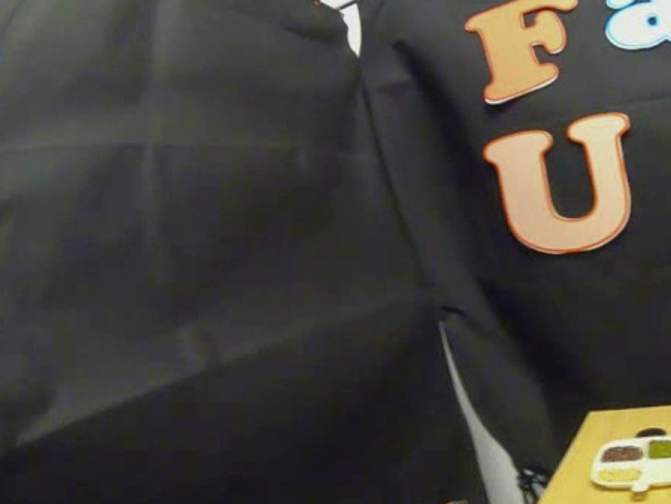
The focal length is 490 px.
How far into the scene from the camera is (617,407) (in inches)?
35.36

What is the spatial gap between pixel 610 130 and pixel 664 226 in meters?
0.259

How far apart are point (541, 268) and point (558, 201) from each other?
18.0cm

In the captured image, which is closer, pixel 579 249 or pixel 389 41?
pixel 579 249

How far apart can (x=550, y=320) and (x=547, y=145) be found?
0.458 m

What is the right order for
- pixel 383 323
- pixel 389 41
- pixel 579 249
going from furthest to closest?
1. pixel 389 41
2. pixel 383 323
3. pixel 579 249

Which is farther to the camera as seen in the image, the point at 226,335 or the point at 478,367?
the point at 478,367

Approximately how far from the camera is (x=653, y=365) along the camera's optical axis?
82.1cm

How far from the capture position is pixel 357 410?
0.915 metres

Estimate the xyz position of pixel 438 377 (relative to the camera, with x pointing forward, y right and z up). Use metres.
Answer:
(1.119, 0.242, -0.348)

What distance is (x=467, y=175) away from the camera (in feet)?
3.719

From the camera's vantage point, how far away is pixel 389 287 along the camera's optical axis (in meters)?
1.114

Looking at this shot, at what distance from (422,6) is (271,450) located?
124.7 cm

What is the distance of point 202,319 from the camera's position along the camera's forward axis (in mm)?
769

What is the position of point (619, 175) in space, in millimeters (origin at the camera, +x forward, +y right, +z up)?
(834, 556, 192)

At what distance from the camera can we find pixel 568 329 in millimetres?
967

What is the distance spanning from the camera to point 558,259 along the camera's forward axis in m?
0.962

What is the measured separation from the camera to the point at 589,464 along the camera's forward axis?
588 millimetres

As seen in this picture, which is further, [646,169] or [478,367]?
[478,367]

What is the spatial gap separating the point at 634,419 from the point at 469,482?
1.770ft

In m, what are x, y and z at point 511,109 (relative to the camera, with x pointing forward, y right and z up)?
(1.005, 0.371, 0.377)

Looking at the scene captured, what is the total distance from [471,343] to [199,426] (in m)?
0.746

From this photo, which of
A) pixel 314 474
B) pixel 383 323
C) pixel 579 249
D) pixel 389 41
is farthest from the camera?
pixel 389 41
